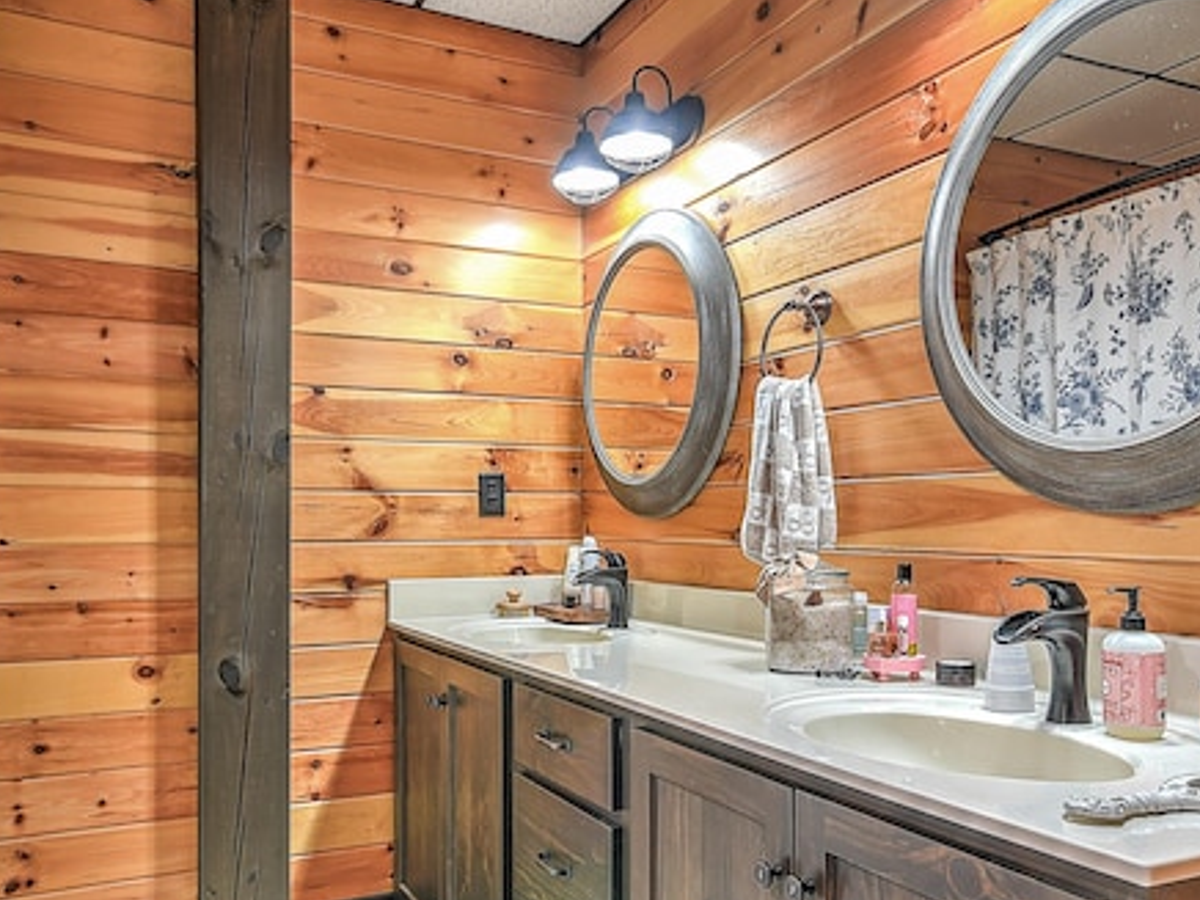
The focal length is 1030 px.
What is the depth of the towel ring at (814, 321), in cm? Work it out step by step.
Endpoints: (809, 288), (810, 378)
Physical span ≈ 18.0 cm
Apparent span = √((810 − 809)² + (378 − 288)²) = 90 px
Distance = focal length × physical span / apparent span = 1030 × 18.0 / 90 = 206.0 cm
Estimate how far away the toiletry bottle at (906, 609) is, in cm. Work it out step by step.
Endpoints: (904, 562), (903, 656)
Physical span ≈ 16.4 cm
Apparent span = √((904 − 903)² + (656 − 562)²) = 94 px
Distance = focal length × physical span / apparent span = 1030 × 16.4 / 94 = 179.7 cm
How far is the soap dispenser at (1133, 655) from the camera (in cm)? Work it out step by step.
Endpoints: (1133, 585), (1133, 741)
Physical span ≈ 19.2 cm
Apparent span = 741 − 585 = 156 px
Distance = focal length × physical span / apparent span = 1030 × 19.2 / 156 = 126.8 cm
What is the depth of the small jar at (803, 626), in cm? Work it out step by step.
Endpoints: (818, 565), (818, 674)
Physical span ≈ 19.3 cm
Apparent span = 674 − 565 = 109 px
Distance = focal length × physical span / apparent span = 1030 × 19.3 / 109 = 182.4 cm
